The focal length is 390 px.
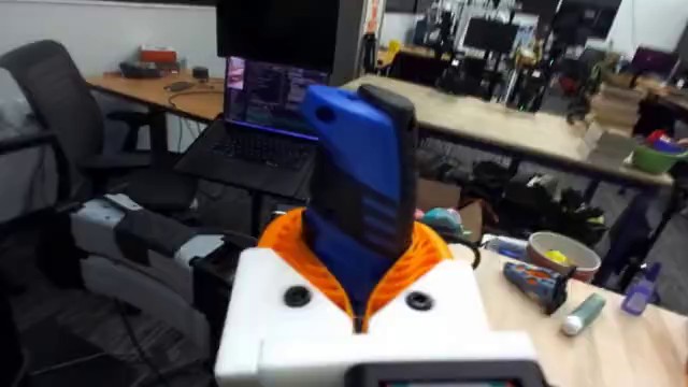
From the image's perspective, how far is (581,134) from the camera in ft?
7.31

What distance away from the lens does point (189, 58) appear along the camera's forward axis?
2.40 metres

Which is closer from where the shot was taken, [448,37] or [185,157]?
[185,157]

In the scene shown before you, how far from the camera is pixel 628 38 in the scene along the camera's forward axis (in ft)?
16.80

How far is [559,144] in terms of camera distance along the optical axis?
1.99 metres

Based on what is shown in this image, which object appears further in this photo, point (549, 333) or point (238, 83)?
point (238, 83)

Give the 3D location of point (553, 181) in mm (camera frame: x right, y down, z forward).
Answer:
(1263, -38, 2434)

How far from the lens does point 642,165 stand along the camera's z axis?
1784 mm

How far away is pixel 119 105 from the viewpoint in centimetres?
200.3

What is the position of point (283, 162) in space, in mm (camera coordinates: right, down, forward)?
(-175, -66, 1051)

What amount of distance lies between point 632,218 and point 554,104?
3.83 m

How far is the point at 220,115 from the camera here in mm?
1176

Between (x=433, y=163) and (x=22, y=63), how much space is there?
7.426 feet

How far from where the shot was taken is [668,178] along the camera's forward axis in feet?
5.70

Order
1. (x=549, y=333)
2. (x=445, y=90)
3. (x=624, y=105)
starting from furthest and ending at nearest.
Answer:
(x=445, y=90)
(x=624, y=105)
(x=549, y=333)

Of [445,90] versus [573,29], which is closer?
[445,90]

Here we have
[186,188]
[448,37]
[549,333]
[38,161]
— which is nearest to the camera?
[549,333]

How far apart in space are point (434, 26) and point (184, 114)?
11.805 feet

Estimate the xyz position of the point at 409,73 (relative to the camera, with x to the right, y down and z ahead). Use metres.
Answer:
(0.571, -1.083, 3.740)

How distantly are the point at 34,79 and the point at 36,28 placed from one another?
56.8 centimetres

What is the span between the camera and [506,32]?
4034 mm

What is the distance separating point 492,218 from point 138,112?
5.400 feet

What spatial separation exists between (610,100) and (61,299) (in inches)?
108.72
